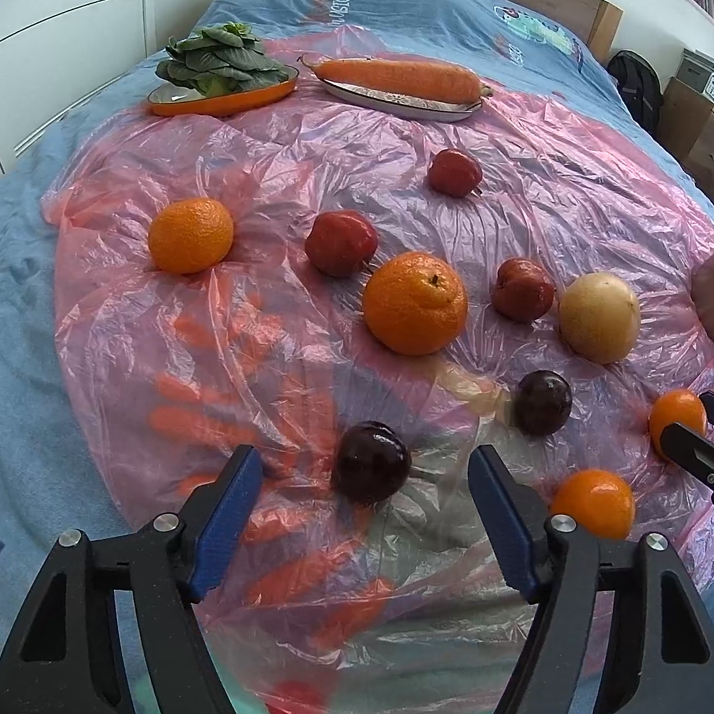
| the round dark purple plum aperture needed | 25 millimeters |
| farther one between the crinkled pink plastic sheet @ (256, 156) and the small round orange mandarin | the crinkled pink plastic sheet |
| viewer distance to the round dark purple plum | 112 millimeters |
